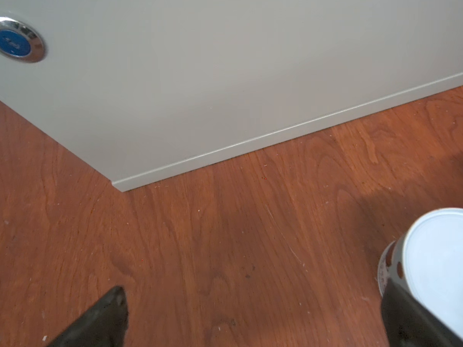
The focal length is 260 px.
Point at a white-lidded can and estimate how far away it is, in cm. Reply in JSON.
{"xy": [462, 262], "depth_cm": 15.5}
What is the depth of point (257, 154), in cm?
28.8
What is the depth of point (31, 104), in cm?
18.2
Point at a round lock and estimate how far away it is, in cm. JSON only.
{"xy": [10, 36], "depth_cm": 14.3}
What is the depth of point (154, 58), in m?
0.18
